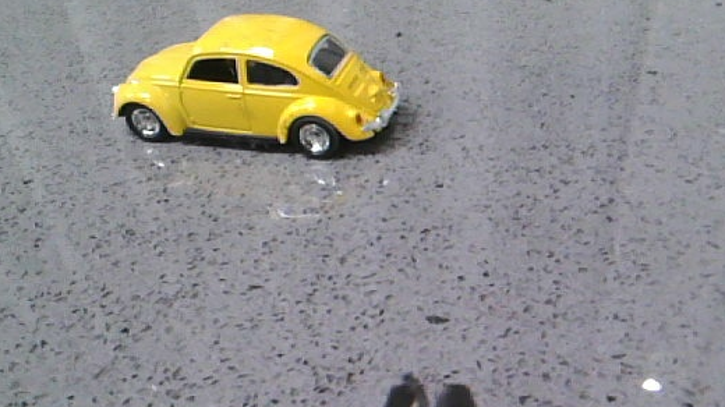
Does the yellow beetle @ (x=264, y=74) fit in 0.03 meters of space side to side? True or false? false
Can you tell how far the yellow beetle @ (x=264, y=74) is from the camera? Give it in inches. 9.8 inches
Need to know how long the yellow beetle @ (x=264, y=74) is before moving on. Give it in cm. 10.3 centimeters
